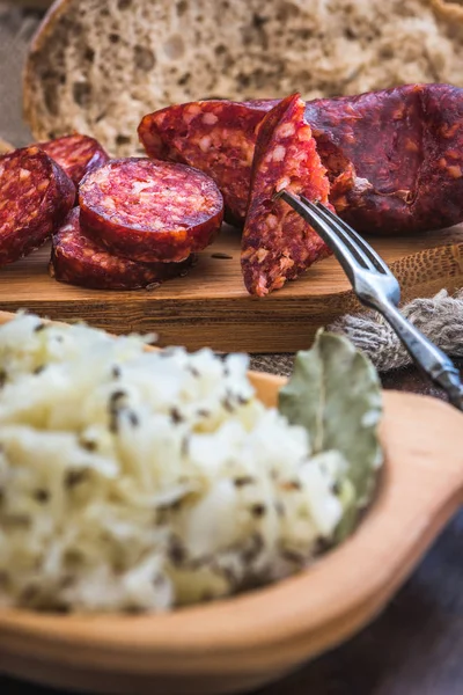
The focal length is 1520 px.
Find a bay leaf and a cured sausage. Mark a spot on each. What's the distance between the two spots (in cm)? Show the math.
Bay leaf: at (339, 414), depth ≈ 30.6 cm
Cured sausage: at (273, 217), depth ≈ 43.3 cm
Gap across the image ≈ 5.1 cm
Depth gap = 43.3 − 30.6 = 12.7 cm
Distance = √(gap across the image² + depth gap²) = √(5.1² + 12.7²) = 13.7 cm
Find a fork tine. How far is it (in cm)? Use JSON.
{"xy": [323, 232], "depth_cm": 41.4}
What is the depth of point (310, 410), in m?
0.309
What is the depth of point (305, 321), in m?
0.429
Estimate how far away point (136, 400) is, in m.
0.284
